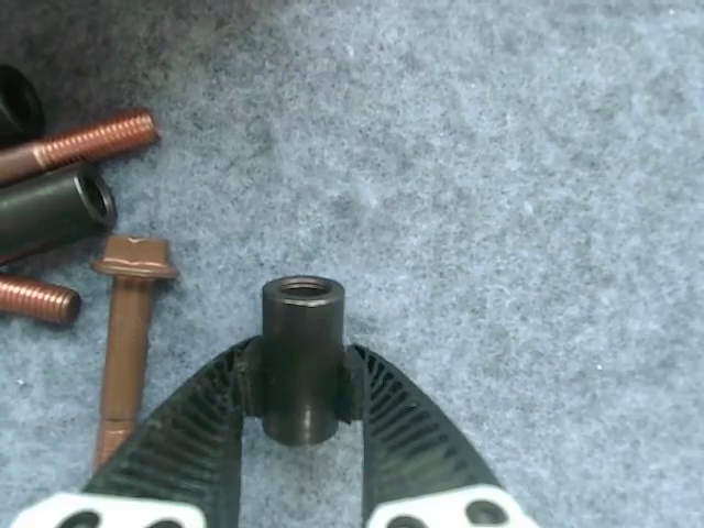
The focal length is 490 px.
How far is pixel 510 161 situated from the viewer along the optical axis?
5.32 inches

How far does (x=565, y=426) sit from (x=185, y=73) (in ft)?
0.46

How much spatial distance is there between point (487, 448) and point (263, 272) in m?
0.08

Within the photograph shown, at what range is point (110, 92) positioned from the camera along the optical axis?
13.7cm

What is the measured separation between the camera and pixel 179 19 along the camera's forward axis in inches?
5.44

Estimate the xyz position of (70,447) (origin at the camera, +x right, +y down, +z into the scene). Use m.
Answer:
(-0.077, 0.049, 0.132)

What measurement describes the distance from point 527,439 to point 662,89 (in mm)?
102

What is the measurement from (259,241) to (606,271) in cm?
9.4

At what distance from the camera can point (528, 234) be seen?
134mm

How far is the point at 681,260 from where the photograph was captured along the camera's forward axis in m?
0.13

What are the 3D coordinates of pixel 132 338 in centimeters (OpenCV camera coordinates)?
(-5.7, 1.8, 12.4)

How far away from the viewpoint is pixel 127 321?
0.12 meters

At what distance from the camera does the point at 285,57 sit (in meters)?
0.14

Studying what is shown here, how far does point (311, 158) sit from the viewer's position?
0.445 ft

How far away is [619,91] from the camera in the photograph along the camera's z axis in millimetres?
136

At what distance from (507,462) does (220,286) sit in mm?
89

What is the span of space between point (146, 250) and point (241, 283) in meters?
0.03

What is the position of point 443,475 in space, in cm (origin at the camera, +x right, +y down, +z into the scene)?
(1.4, 3.5, 8.3)
